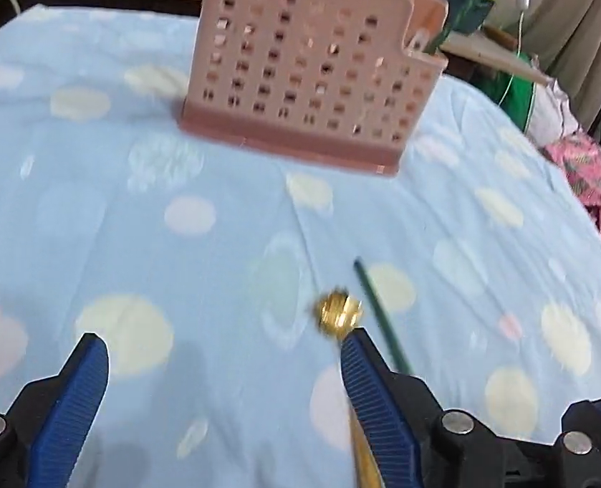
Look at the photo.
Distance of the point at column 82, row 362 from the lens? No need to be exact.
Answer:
10 centimetres
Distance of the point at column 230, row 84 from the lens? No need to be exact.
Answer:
29 centimetres
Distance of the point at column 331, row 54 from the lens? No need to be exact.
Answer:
28 centimetres
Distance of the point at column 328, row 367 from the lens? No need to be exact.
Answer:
22 centimetres
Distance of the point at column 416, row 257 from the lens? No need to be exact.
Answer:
29 centimetres
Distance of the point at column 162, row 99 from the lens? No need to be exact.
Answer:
34 centimetres
